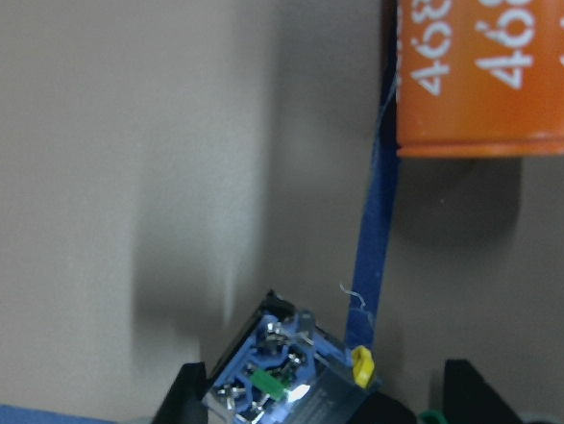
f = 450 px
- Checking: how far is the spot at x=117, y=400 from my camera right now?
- 16.3 cm from the camera.
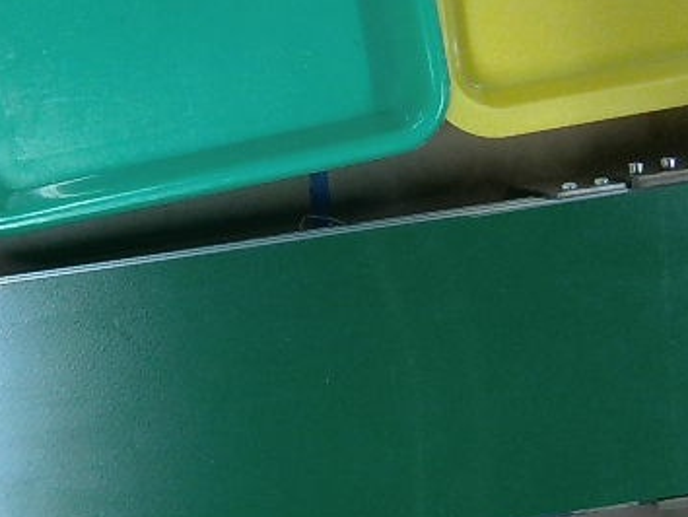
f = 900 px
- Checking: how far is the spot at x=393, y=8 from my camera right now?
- 44.2 cm from the camera.
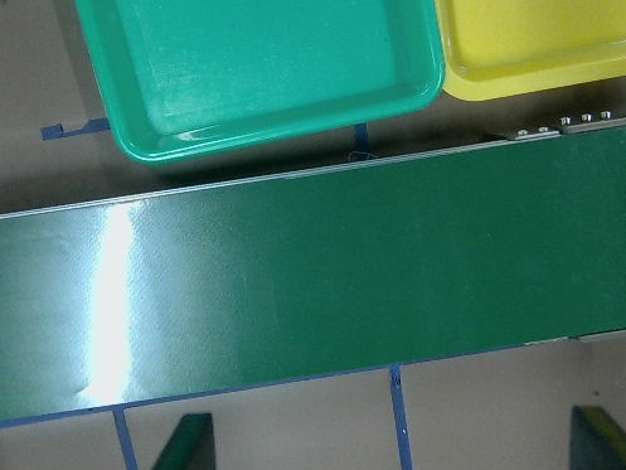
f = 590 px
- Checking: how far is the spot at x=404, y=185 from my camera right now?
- 40.2 cm from the camera.
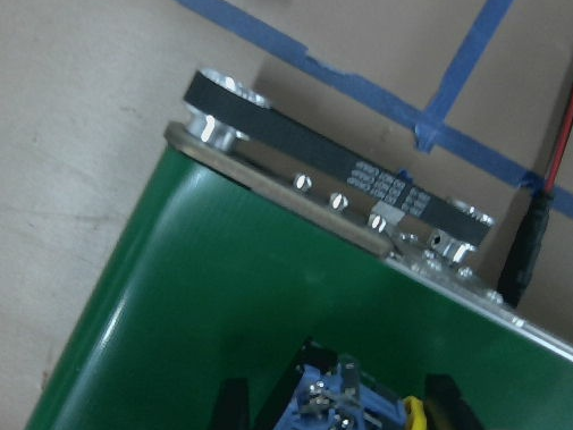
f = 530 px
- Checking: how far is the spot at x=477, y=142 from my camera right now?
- 23.3 cm from the camera.
